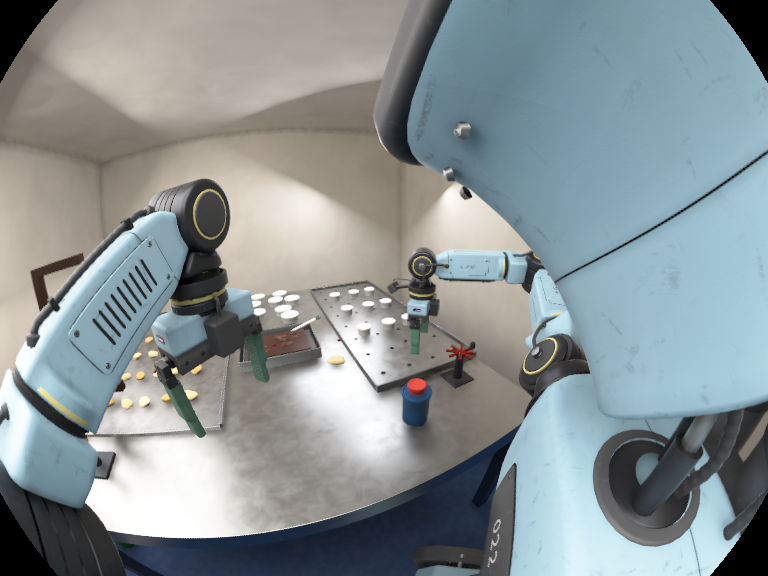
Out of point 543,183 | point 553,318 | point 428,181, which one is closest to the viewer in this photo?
point 543,183

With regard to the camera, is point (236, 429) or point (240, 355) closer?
point (236, 429)

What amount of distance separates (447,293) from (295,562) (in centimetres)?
224.4

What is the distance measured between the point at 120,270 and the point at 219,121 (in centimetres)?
217.6

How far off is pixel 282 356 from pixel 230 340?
923 millimetres

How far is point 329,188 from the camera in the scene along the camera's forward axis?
7.810 feet

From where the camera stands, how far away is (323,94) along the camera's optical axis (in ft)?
4.51

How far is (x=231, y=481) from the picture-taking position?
49.3 cm

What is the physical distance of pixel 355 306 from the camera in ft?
5.56

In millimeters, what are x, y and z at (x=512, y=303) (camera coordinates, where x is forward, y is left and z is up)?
(1624, -868, -105)

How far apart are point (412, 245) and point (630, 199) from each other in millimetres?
2674

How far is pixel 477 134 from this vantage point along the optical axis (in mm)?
76

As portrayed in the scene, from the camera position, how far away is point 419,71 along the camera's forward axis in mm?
63

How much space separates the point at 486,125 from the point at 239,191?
2.50m

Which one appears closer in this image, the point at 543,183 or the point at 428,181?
the point at 543,183

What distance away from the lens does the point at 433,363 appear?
3.485ft

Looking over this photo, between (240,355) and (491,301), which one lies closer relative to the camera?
(240,355)

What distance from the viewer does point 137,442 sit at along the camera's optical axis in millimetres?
500

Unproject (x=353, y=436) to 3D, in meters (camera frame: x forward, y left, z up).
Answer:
(0.710, 0.093, -0.454)

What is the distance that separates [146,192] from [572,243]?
2.83m

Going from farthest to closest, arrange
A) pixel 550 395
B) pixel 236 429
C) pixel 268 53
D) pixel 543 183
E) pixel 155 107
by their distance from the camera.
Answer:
pixel 155 107 > pixel 268 53 > pixel 236 429 > pixel 550 395 > pixel 543 183

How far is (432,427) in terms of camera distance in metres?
0.74

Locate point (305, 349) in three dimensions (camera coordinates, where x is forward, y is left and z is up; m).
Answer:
(1.137, 0.358, -0.280)
